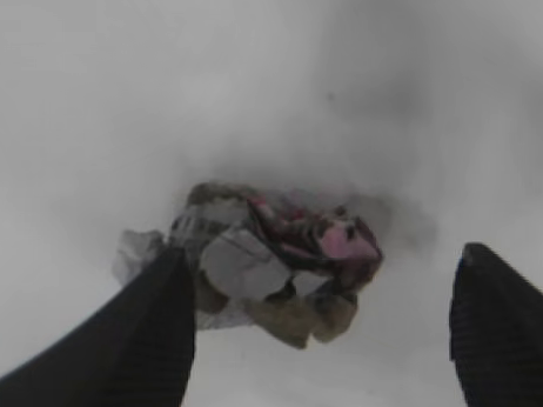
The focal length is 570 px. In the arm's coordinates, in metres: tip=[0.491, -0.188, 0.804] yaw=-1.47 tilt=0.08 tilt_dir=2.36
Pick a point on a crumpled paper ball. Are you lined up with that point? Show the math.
Crumpled paper ball: at (257, 277)
Spot straight below the gripper: (318, 262)
Offset right in the picture ≈ -0.013 m
Offset up in the picture ≈ -0.001 m
Picture right, in the arm's axes = (cos(yaw), sin(yaw)) = (cos(-1.47), sin(-1.47)) = (0.101, -0.995)
Picture up, in the arm's axes = (-sin(yaw), cos(yaw)) = (0.995, 0.101)
Move = offset right · picture right + offset up · picture up = -0.013 · (0.101, -0.995) + (-0.001) · (0.995, 0.101) = (-0.002, 0.013) m
New position = tip + move = (0.491, -0.188) + (-0.002, 0.013) = (0.489, -0.175) m
Distance to move = √((-0.002)² + 0.013²) = 0.013 m
Lined up (within 0.02 m)? 0.013 < 0.02, so yes
